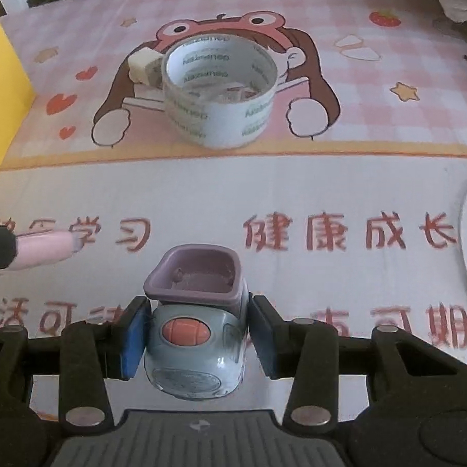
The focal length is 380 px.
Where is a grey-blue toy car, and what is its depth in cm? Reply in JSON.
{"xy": [192, 352], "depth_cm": 11.6}
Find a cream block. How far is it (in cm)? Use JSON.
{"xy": [142, 67], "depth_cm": 32.2}
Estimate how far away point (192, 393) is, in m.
0.12
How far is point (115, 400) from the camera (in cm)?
18.8
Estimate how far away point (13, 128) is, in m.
0.34
